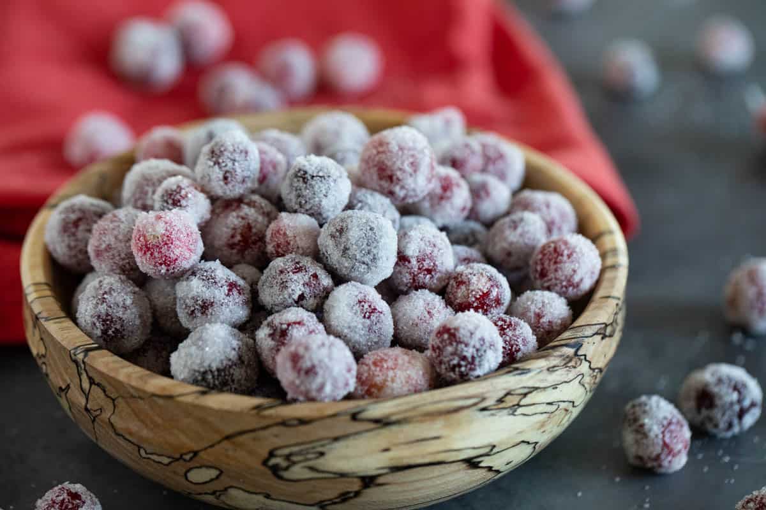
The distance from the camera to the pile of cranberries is 32.5 cm.
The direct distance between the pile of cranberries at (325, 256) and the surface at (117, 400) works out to 6.5 cm.
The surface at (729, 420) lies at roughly 36.7 cm from the camera.
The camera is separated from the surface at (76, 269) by 35.5 cm.
